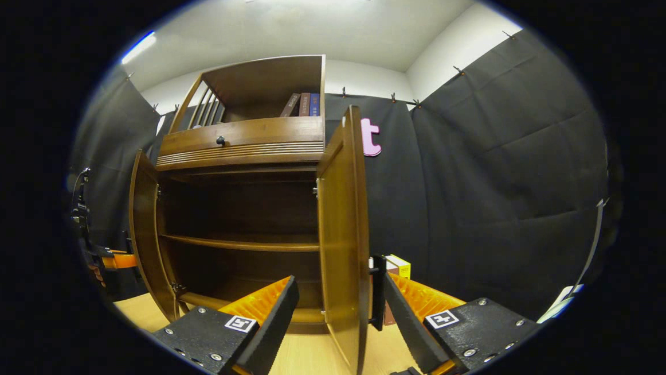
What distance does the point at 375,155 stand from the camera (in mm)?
1116

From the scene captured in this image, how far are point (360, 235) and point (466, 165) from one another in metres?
0.94

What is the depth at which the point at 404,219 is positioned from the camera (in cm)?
102.6

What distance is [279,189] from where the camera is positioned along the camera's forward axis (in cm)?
81.3

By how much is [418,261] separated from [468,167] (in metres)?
0.69

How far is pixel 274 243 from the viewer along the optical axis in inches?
18.42

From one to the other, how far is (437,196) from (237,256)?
46.32 inches

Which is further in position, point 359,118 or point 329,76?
point 329,76

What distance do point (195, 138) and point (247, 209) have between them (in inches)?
17.80

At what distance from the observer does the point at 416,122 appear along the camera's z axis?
124.9cm

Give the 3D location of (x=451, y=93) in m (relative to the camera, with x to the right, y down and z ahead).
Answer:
(0.739, -0.674, 0.827)

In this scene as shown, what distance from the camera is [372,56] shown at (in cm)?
203.2

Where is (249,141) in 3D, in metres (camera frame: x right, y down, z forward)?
(-0.231, -0.143, 0.453)

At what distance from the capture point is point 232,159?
1.426 ft

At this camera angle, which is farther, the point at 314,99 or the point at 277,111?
the point at 277,111

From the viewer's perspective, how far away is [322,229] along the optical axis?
1.353ft

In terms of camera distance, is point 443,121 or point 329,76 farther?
point 329,76

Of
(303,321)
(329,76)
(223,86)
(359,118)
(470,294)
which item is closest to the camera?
(359,118)

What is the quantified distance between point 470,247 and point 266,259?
100.6 centimetres

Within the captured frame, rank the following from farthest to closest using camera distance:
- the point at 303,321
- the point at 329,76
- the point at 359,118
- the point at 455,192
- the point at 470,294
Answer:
the point at 329,76
the point at 455,192
the point at 470,294
the point at 303,321
the point at 359,118

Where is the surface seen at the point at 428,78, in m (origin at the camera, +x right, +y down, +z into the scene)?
(1.215, -1.611, 1.731)

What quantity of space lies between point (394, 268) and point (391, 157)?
83.4cm

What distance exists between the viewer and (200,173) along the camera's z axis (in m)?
0.45
